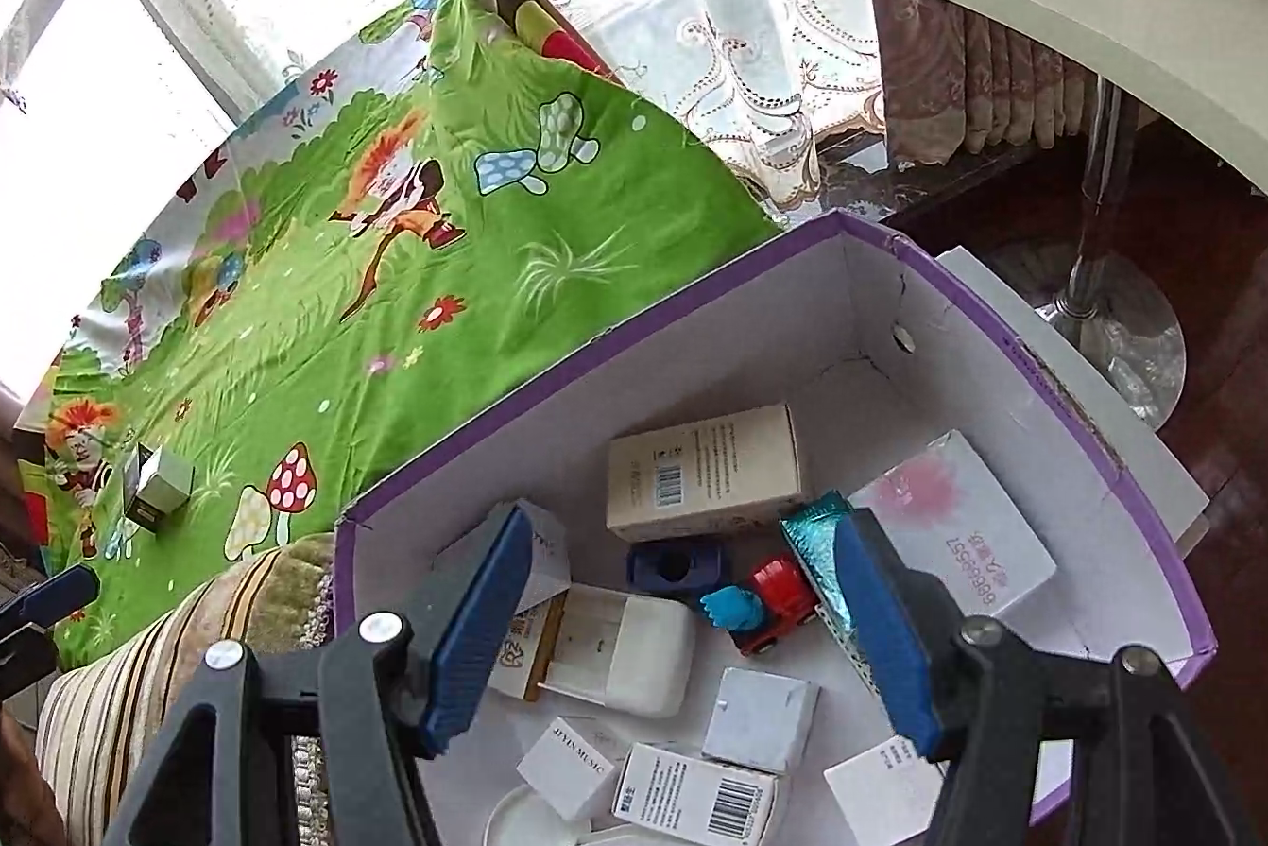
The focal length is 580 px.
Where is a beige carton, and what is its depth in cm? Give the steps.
Position in the image: (703, 468)
Edge pixels: (607, 499), (798, 457)
Apparent span = √((798 − 607)² + (499 − 457)²) = 196 px
Physical span ≈ 9.5 cm
Depth = focal length × physical span ÷ apparent span = 580 × 9.5 ÷ 196 = 28.1 cm
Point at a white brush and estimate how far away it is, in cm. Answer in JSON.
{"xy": [535, 826], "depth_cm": 20.9}
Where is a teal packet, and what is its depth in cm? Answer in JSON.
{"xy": [813, 529], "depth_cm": 24.6}
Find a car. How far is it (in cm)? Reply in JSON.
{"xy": [774, 602], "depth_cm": 24.9}
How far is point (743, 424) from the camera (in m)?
0.271
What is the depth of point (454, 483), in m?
0.276
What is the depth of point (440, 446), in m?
0.258
